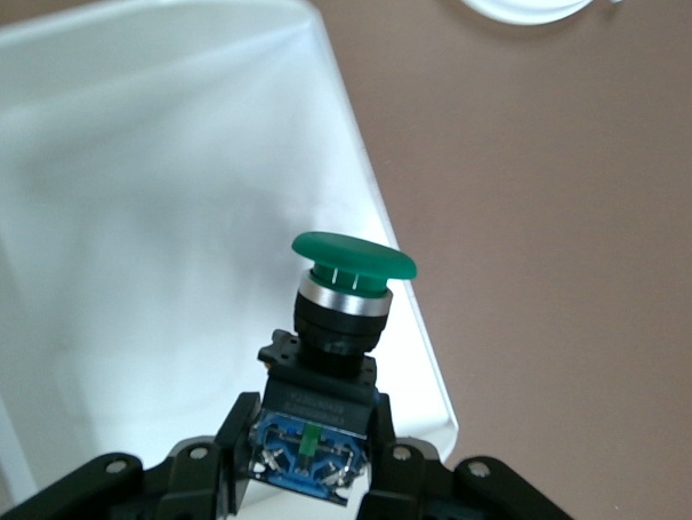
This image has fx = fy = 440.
<question>distance camera the button seen at (336,314)</question>
<answer>12.4 cm</answer>
<question>Taking depth into account, what's the distance between the spot at pixel (628,268) and the button seen at (336,314)?</question>
<answer>32.0 cm</answer>
<question>Calculate the distance from the spot at pixel (352,286) to the spot at pixel (455,146).</question>
<answer>23.7 cm</answer>
<question>is the spot at pixel (455,146) further away than 20 cm from cam
Reply YES or NO.</question>
<answer>YES</answer>
<question>What is the depth value of the spot at pixel (352,286)?</question>
<answer>12.7 cm</answer>
